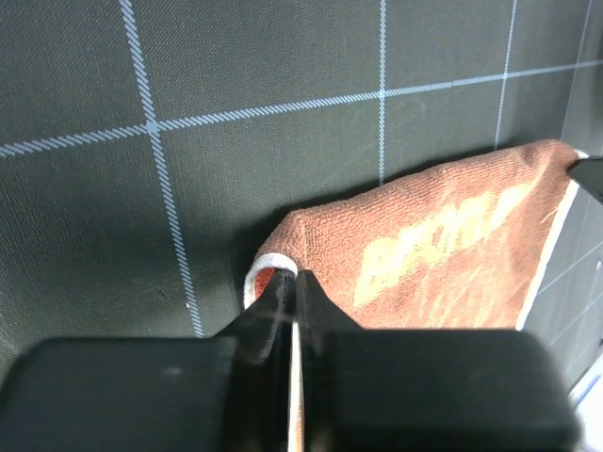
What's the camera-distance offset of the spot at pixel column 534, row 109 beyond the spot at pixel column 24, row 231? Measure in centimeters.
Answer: 15.7 centimeters
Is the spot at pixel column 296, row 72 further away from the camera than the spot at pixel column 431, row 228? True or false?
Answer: false
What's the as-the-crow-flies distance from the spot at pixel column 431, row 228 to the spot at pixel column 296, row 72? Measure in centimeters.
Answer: 11.6 centimeters
